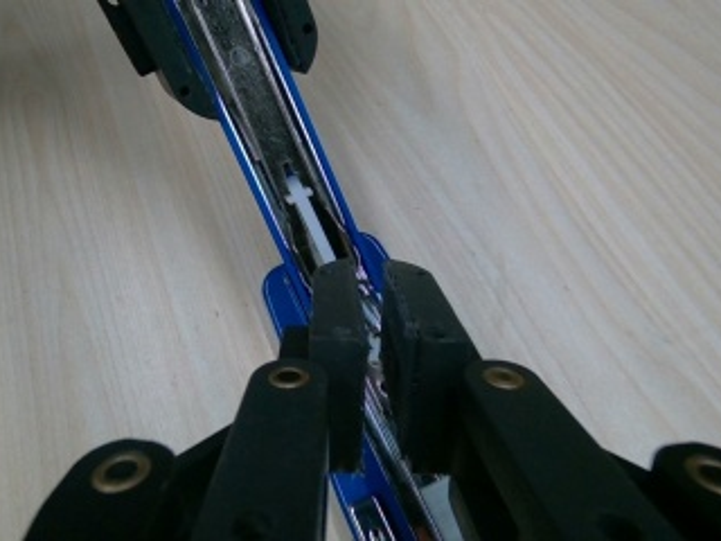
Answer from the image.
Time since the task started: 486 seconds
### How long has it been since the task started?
486 seconds

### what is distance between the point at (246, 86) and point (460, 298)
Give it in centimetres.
Approximately 10.9 centimeters

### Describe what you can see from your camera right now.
Your two dark gripper fingers reach in from the bottom of the view, on either side of a long object that looks like an opened stapler. It has shiny metal parts, and another dark piece shows at the top. Everything is over a pale surface with a wood-grain look.

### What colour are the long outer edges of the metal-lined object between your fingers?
Blue

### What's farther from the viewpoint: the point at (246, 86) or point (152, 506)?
The point at (246, 86)

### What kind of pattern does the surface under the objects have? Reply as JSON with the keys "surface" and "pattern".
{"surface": "tabletop", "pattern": "wood grain"}

